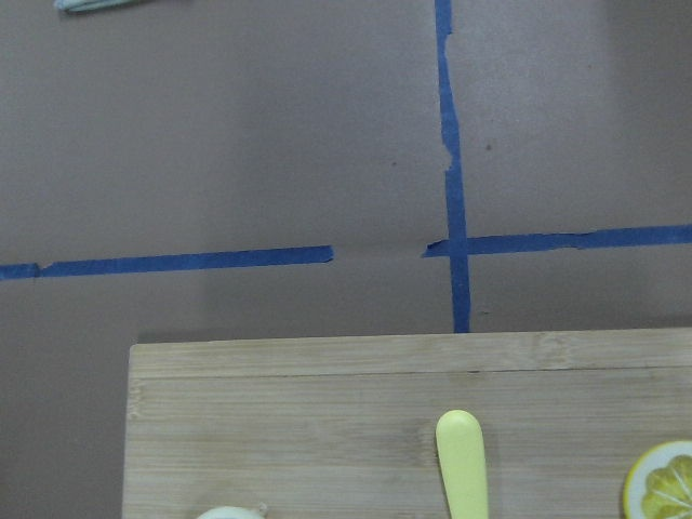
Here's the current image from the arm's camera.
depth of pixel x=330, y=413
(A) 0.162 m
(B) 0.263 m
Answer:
(B) 0.263 m
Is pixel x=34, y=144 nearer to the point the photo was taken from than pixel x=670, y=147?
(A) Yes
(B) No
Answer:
(B) No
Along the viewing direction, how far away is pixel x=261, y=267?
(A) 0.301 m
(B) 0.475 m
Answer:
(A) 0.301 m
